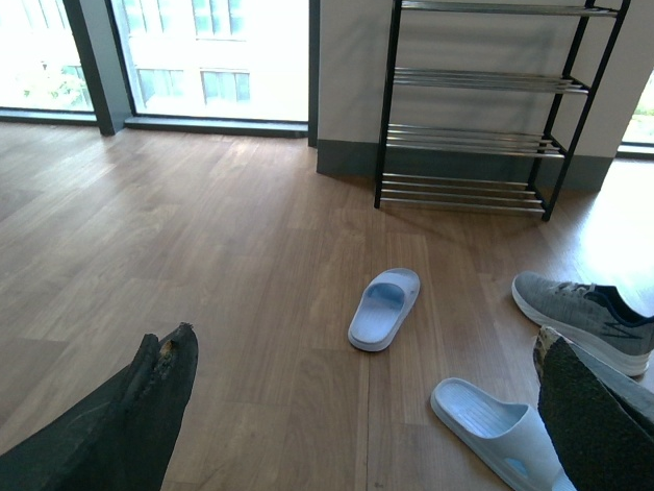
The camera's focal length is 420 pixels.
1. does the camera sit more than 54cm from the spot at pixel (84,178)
yep
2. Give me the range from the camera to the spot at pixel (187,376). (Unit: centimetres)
~9.2cm
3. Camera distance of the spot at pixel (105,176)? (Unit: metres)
~1.319m
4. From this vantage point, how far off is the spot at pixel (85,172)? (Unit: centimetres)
~134.9cm
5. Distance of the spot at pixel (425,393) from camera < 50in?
yep
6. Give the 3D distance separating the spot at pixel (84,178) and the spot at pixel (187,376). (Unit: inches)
~56.9in
